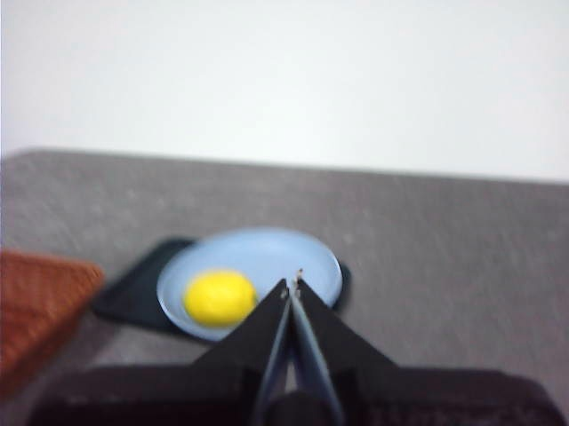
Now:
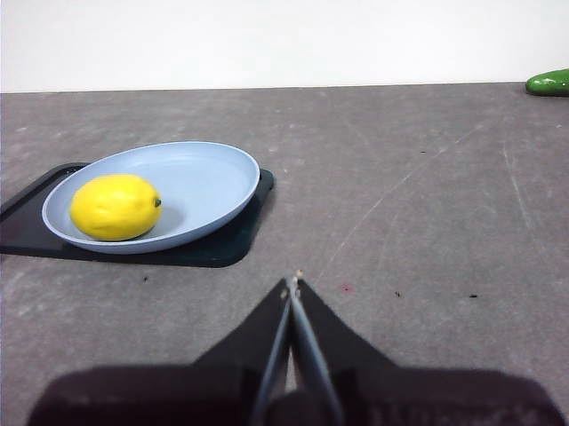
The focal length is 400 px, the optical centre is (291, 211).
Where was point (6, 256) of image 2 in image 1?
[123, 325]
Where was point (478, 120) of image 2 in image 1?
[552, 227]
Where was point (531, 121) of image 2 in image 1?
out of view
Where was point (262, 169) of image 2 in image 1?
[341, 266]
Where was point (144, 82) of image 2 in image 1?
[233, 154]
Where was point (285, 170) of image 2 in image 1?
[360, 265]
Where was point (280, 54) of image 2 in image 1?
[358, 140]
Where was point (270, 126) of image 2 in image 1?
[346, 212]
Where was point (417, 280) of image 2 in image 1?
hidden
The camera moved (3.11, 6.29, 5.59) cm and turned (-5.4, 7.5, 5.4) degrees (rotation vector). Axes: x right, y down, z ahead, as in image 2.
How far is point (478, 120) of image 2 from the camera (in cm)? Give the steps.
Match in image 1: (552, 227)
Lens distortion: small
Without the rotation = (552, 227) rotated by (5.4, -7.5, -5.4) degrees = (482, 169)
Parallax in y = 169 - 120 = 49 px
Pixels from centre = 169 - 211 = -42 px
Depth = (focal length · move down - pixels from centre · move ahead) / parallax = (400 · 6.29 - (-42) · 5.59) / 49 = (2516 - (-234.78)) / 49 = 2750.78 / 49 = 56.1 cm
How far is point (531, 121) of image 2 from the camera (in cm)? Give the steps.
Match in image 1: out of view, so can't triangulate
Estimated depth ≈ 55.3 cm
